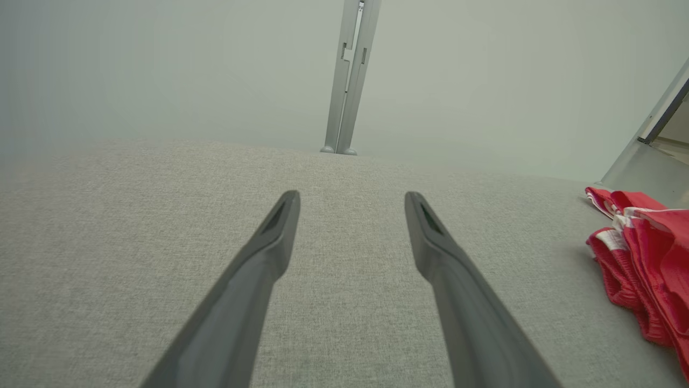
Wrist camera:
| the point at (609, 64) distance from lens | 69.4 cm |
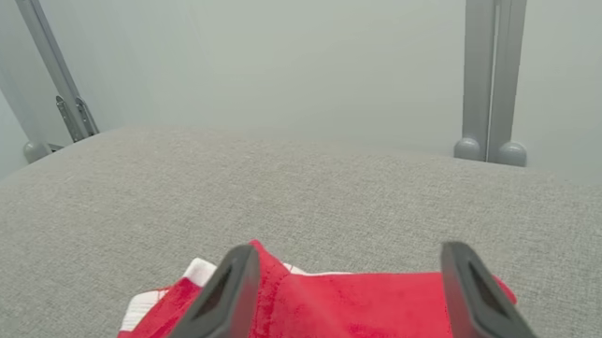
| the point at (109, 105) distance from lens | 119.2 cm |
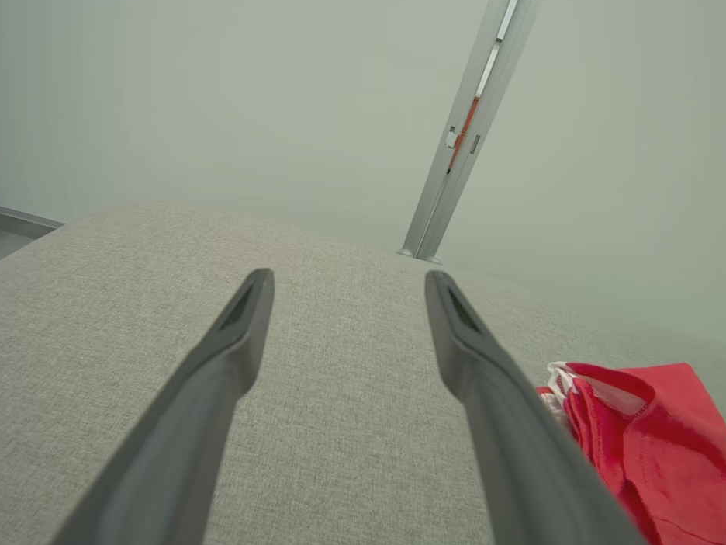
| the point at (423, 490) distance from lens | 22.3 cm |
